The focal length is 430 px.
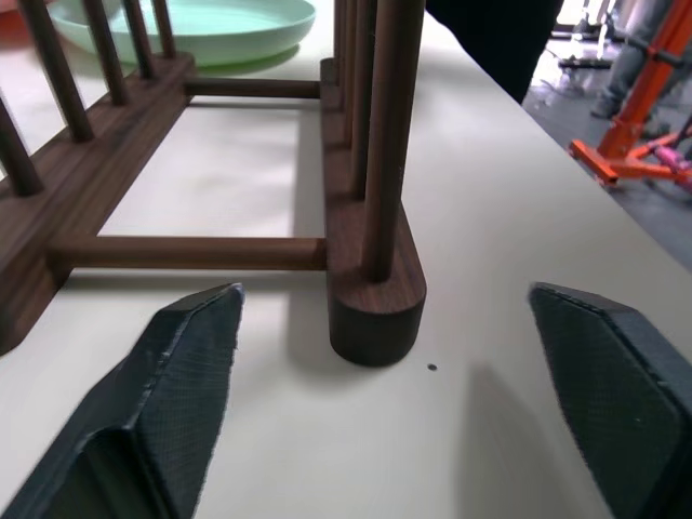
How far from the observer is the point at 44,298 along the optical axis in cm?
12.6

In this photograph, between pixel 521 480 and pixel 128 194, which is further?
pixel 128 194

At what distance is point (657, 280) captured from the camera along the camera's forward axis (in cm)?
15.3

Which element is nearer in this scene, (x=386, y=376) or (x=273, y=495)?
(x=273, y=495)

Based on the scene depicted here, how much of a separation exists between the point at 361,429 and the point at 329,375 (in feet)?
0.06

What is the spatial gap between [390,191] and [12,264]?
10.3 cm

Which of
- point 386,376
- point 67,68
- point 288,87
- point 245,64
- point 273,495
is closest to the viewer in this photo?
point 273,495

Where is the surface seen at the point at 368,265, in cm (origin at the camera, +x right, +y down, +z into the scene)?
(0.5, 0.1, 10.9)

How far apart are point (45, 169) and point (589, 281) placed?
0.643ft

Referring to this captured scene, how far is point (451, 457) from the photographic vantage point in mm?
98

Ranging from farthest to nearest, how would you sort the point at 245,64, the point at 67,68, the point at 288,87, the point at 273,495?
1. the point at 245,64
2. the point at 288,87
3. the point at 67,68
4. the point at 273,495

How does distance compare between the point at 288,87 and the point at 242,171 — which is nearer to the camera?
the point at 242,171

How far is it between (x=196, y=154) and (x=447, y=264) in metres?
0.14

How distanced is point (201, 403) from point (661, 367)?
74mm

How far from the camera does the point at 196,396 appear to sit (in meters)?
0.07

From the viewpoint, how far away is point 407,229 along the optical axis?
0.13m

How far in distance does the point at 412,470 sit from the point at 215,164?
16.2 centimetres

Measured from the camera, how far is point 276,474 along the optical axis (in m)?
0.09

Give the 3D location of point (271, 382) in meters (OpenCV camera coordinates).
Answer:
(-0.019, 0.031, 0.110)

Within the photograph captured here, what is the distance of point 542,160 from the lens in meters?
0.23

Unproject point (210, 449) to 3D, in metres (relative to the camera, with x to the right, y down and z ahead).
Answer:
(-0.026, 0.035, 0.080)

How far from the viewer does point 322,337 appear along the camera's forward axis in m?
0.12

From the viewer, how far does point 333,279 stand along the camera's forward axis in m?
0.11
